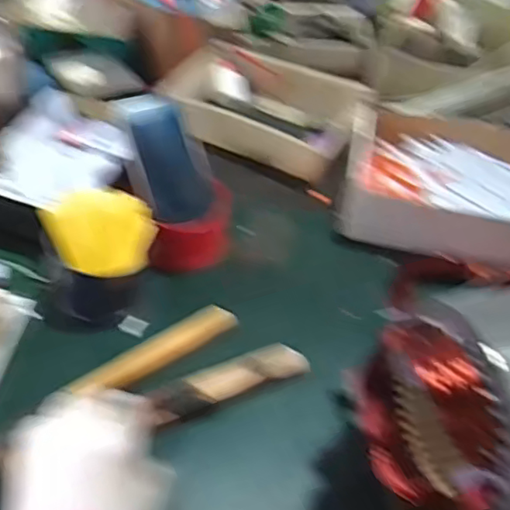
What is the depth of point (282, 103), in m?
0.814
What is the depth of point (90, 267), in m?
0.573
